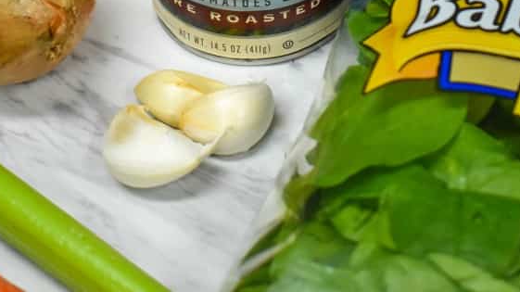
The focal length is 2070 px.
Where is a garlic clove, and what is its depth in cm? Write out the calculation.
Pixel: (148, 149)
Endpoints: (104, 140), (200, 163)
Apparent size = √((200 - 104)² + (163 - 140)²) = 99 px
Actual size ≈ 3.1 cm
Depth = focal length × actual size / apparent size = 2070 × 3.1 / 99 = 64.8 cm
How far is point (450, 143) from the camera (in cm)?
59.6
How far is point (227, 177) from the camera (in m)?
0.655
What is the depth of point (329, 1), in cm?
68.8
